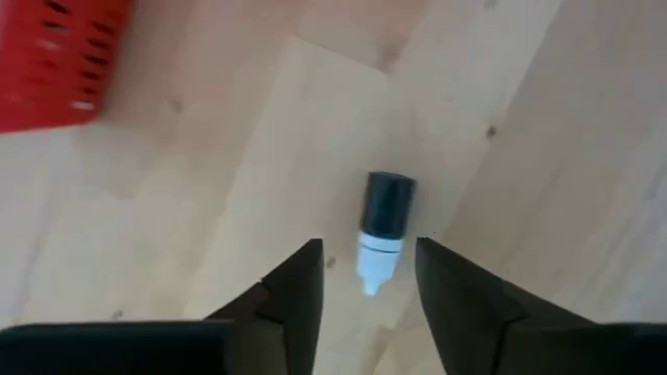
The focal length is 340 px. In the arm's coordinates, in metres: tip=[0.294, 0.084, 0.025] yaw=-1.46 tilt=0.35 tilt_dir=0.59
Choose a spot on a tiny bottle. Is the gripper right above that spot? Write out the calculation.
Tiny bottle: pixel (383, 226)
Spot straight below the gripper: (370, 240)
Gap right in the picture ≈ 0.005 m
Gap up in the picture ≈ 0.006 m
Picture right, in the arm's axes = (cos(yaw), sin(yaw)) = (cos(-1.46), sin(-1.46)) = (0.111, -0.994)
Picture up, in the arm's axes = (-sin(yaw), cos(yaw)) = (0.994, 0.111)
Move = gap right × picture right + gap up × picture up = 0.005 × (0.111, -0.994) + 0.006 × (0.994, 0.111) = (0.007, -0.004) m
New position = tip + move = (0.294, 0.084) + (0.007, -0.004) = (0.301, 0.080) m
Distance to move = √(0.007² + (-0.004)²) = 0.008 m
Lined up (within 0.02 m)? 0.008 < 0.02, so yes
